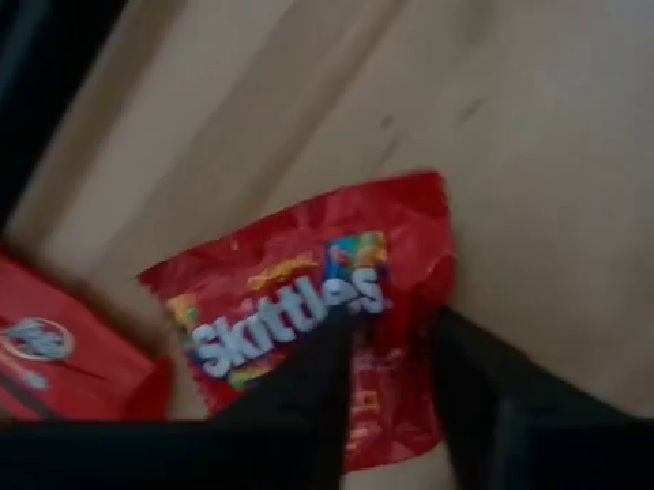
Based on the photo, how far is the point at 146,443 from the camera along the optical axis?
0.036 meters

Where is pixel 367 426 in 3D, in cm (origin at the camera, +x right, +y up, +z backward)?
(0.9, -4.0, -9.7)

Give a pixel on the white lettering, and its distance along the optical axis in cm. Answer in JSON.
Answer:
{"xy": [368, 289], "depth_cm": 9.4}

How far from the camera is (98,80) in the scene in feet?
0.395

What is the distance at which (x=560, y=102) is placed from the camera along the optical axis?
87 mm

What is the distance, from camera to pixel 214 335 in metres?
0.101

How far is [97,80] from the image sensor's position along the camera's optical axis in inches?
4.74

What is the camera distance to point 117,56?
11.8 cm

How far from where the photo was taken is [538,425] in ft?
0.173

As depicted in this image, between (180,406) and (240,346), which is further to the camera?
(180,406)

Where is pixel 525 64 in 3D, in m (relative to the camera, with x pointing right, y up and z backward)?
(0.040, 0.037, -0.088)

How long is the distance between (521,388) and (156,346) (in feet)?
0.326

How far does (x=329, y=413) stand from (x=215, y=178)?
0.228ft

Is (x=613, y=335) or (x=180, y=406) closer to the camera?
(x=613, y=335)

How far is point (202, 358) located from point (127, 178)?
0.054 meters

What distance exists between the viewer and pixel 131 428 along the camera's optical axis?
1.43 inches

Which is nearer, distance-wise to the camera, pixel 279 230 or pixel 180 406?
pixel 279 230

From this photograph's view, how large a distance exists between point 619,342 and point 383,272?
0.168 feet
